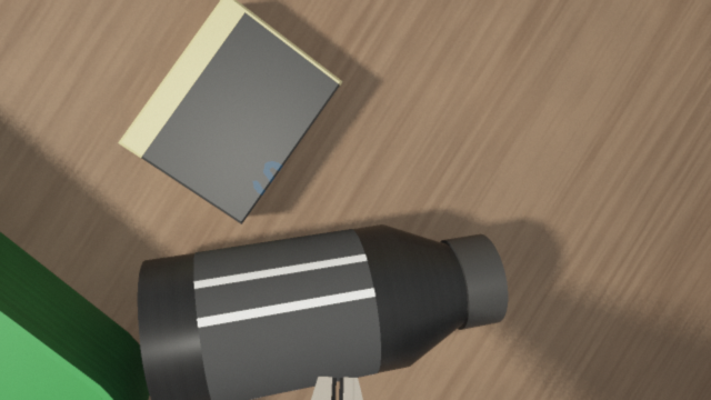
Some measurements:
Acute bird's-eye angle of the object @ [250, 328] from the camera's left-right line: 7°
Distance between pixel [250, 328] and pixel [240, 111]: 2.6 inches
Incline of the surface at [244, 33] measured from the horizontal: 0°
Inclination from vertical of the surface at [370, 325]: 89°
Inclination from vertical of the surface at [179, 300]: 51°
